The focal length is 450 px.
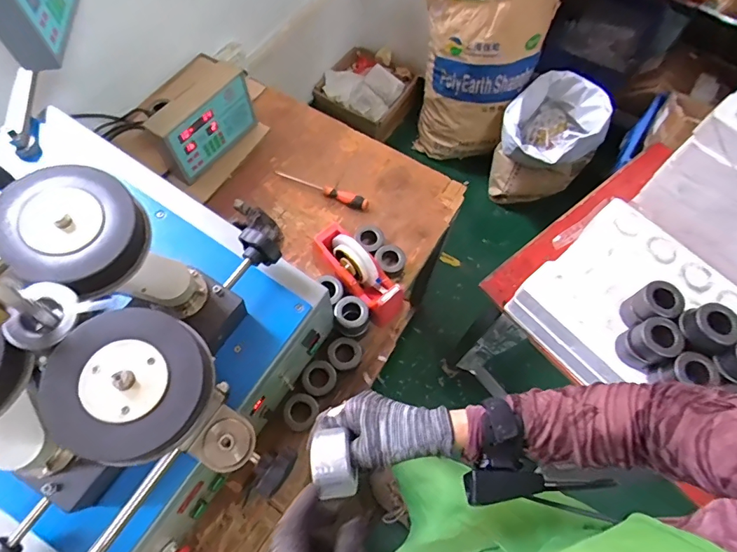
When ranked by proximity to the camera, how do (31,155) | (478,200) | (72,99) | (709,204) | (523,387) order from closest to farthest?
(31,155), (709,204), (72,99), (523,387), (478,200)

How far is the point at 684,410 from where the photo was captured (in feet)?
1.176

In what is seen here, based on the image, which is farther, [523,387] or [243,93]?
[523,387]

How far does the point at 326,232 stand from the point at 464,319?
822 millimetres

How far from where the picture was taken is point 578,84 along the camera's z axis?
57.06 inches

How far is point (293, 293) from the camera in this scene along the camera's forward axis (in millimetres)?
690

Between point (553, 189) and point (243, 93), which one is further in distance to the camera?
point (553, 189)

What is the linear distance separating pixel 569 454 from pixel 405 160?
73.5 centimetres

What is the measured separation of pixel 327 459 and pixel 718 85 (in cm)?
182.6

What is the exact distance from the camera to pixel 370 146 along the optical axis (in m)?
1.044

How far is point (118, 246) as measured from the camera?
0.442 metres

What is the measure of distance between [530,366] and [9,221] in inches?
56.26

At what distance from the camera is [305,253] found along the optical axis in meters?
0.920

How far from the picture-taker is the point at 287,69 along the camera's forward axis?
1864mm

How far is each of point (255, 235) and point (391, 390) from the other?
96.4 cm

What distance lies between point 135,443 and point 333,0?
1735 mm

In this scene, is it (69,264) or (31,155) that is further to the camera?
(31,155)

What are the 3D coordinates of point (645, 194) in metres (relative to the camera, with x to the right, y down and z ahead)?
(0.515, -0.152, 0.835)

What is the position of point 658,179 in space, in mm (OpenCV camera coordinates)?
(520, -173, 807)

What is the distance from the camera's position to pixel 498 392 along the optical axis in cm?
126.1

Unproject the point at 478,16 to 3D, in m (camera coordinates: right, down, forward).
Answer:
(0.321, -0.756, 1.309)

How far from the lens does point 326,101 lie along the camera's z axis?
171.4 centimetres

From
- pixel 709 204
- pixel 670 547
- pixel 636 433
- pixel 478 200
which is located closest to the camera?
pixel 670 547
